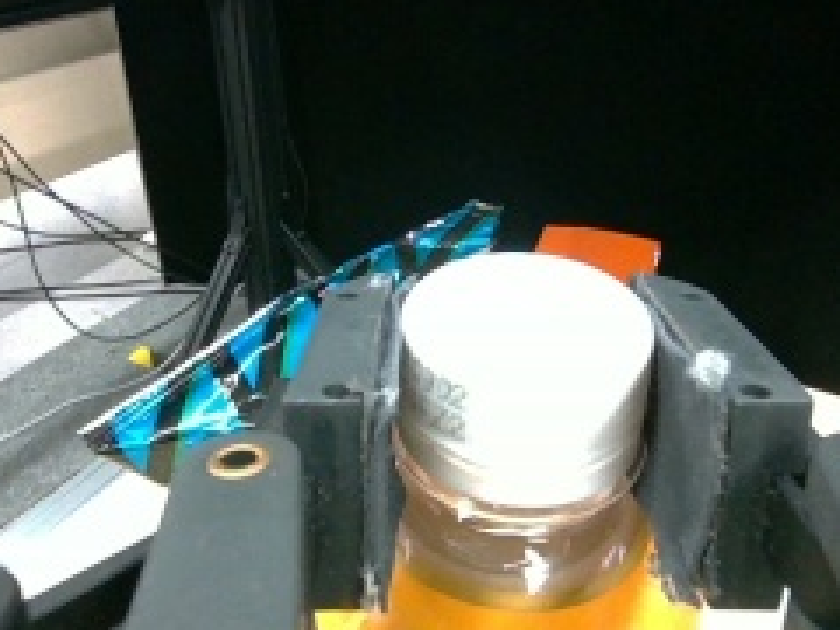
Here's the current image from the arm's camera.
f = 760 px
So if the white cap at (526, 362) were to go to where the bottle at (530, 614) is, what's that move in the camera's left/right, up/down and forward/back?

0.1 centimeters right, 2.9 centimeters down, 0.3 centimeters forward.

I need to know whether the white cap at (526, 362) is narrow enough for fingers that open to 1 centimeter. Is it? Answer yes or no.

No.

